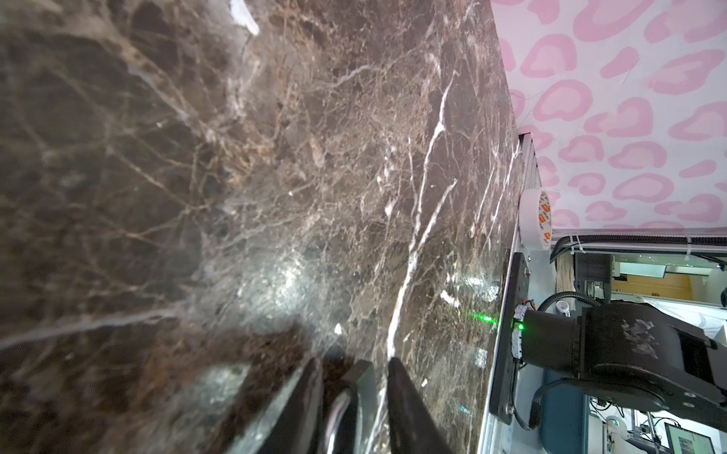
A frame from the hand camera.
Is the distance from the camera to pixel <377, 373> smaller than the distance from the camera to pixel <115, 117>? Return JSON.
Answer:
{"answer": false}
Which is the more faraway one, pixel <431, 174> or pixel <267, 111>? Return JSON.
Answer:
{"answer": "pixel <431, 174>"}
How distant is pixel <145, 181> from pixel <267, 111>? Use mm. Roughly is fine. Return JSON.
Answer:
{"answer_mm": 44}
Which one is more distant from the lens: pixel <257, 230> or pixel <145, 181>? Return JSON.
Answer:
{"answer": "pixel <257, 230>"}
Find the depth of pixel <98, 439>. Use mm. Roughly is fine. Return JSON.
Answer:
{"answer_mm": 61}
